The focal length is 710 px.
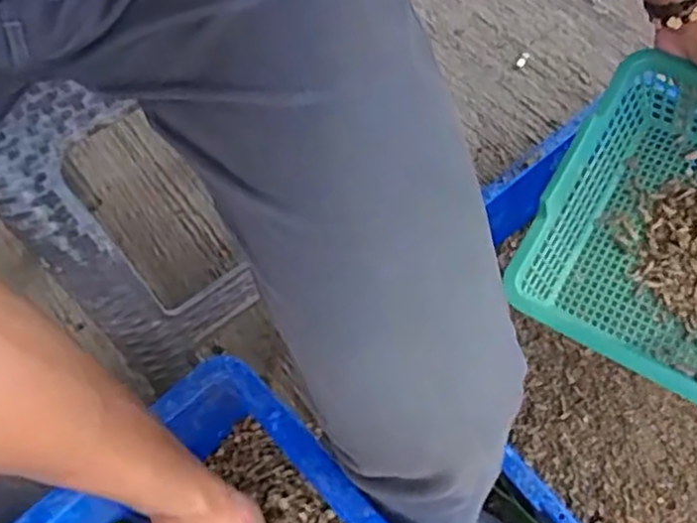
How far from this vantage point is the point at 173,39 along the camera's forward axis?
371 millimetres

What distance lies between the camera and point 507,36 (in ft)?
3.460

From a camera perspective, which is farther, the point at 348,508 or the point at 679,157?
the point at 679,157

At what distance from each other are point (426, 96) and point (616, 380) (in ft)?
1.656

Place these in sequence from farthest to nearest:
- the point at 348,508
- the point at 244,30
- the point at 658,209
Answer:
the point at 658,209, the point at 348,508, the point at 244,30

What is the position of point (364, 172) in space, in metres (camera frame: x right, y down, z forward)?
(0.009, -0.040, 0.317)

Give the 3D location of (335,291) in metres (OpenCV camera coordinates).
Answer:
(-0.003, 0.013, 0.320)

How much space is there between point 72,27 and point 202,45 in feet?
0.269

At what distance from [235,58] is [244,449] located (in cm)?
36.6

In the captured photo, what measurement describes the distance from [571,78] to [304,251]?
79.5cm

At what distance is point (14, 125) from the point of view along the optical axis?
0.528 meters

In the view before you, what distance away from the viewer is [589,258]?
1.851ft

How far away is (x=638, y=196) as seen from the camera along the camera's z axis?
56.0 cm

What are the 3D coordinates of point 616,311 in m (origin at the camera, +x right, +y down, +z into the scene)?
(0.216, 0.040, 0.544)

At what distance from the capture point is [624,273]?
1.790ft

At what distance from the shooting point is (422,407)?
1.013 ft

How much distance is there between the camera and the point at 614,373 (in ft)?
2.398

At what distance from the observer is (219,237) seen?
98.8 centimetres

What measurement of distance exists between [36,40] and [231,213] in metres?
0.138

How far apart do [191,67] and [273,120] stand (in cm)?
6.3

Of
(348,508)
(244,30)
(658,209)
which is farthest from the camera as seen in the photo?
(658,209)

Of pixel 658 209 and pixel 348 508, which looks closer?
pixel 348 508
